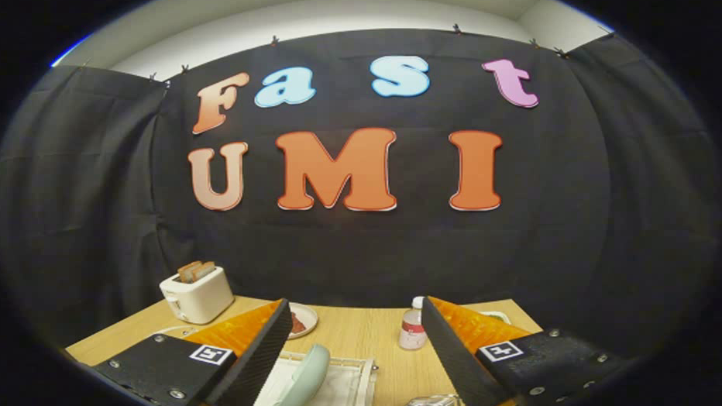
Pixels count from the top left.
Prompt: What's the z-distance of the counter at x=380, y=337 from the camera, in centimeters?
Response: 55.1 centimeters

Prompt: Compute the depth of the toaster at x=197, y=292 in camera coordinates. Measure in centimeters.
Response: 49.7 centimeters

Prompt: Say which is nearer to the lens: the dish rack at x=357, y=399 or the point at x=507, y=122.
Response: The dish rack at x=357, y=399

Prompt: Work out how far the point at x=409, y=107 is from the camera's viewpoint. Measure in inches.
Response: 25.7 inches

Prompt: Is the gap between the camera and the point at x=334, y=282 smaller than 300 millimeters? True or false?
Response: False

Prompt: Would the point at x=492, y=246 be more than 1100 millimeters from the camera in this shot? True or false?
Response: False

